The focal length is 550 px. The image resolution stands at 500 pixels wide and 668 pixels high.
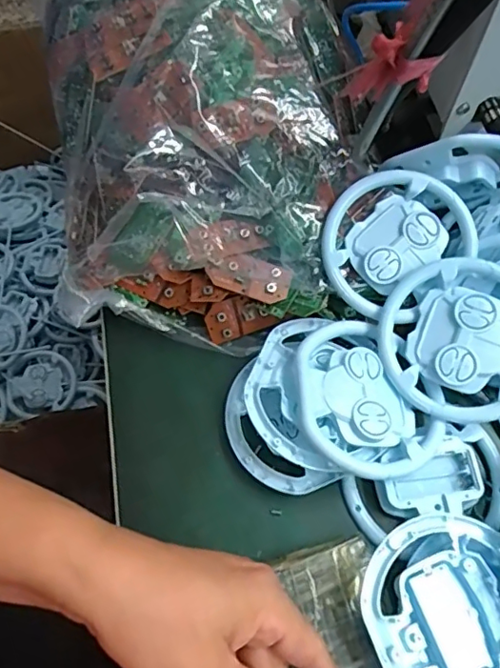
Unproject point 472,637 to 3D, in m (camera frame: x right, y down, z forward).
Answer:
(0.120, 0.162, 0.307)

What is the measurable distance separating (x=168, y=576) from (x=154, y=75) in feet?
0.986

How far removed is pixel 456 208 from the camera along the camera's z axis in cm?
37.3

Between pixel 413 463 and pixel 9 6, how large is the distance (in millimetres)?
1831

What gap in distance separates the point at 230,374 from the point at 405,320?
126 millimetres

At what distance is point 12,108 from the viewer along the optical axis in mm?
1004

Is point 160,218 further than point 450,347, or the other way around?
point 160,218

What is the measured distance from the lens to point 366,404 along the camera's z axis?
34.7 cm

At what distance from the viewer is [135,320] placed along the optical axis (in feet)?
1.285

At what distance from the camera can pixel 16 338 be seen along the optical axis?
81.7cm

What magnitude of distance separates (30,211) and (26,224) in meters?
0.032

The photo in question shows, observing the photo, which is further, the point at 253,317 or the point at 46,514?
the point at 253,317

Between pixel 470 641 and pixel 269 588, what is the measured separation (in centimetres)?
12.4

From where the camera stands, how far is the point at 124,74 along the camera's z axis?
0.368m

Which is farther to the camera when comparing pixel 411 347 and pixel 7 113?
pixel 7 113

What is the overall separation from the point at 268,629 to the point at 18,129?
108.3cm

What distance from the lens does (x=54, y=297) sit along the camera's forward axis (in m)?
0.874

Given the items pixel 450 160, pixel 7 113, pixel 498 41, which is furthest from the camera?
pixel 7 113

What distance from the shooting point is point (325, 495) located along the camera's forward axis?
361 millimetres

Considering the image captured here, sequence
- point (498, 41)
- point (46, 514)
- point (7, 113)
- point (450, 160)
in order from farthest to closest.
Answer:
point (7, 113), point (450, 160), point (498, 41), point (46, 514)

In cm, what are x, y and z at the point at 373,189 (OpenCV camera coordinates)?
(8.8, -10.2, 37.9)

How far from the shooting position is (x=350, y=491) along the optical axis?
1.177ft

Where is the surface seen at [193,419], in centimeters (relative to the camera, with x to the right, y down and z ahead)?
(-3.8, 5.8, 37.9)
